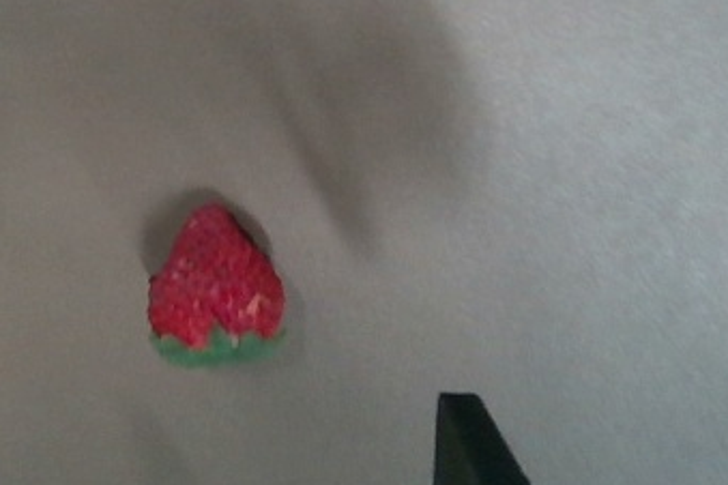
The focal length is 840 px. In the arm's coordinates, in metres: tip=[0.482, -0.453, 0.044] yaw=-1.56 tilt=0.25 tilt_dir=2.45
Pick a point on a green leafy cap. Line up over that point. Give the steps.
Green leafy cap: pixel (222, 348)
Spot straight below the gripper: (220, 360)
Error right in the image ≈ 0.001 m
Error up in the image ≈ 0.003 m
Image right, in the arm's axes = (cos(yaw), sin(yaw)) = (cos(-1.56), sin(-1.56)) = (0.011, -1.000)
Image up, in the arm's axes = (-sin(yaw), cos(yaw)) = (1.000, 0.011)
Move = error right × image right + error up × image up = 0.001 × (0.011, -1.000) + 0.003 × (1.000, 0.011) = (0.003, -0.001) m
Target = tip + move = (0.482, -0.453) + (0.003, -0.001) = (0.485, -0.454) m
Distance to move = √(0.003² + (-0.001)²) = 0.003 m
Lined up to begin with (within 0.02 m)? 0.003 < 0.02, so yes
